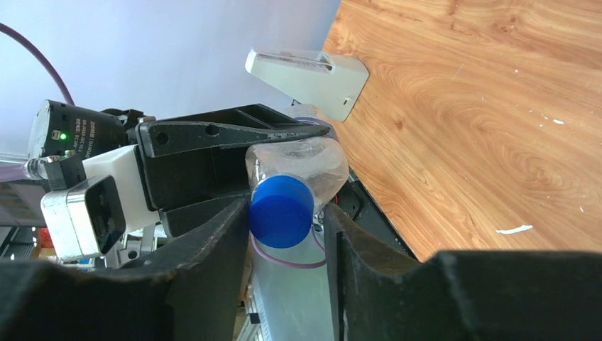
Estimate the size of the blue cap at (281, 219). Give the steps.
Actual size ≈ 3.3 cm
Opposite edges: (281, 175), (281, 248)
Size in the image = 248 - 175 = 73 px
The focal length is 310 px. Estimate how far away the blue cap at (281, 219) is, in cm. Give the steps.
Distance = focal length · actual size / size in the image = 310 · 3.3 / 73 = 14.0 cm
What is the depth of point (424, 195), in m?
0.393
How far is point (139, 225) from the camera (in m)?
0.217
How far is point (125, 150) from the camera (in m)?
0.207
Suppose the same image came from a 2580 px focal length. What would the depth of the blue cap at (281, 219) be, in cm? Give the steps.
Distance = focal length · actual size / size in the image = 2580 · 3.3 / 73 = 116.6 cm
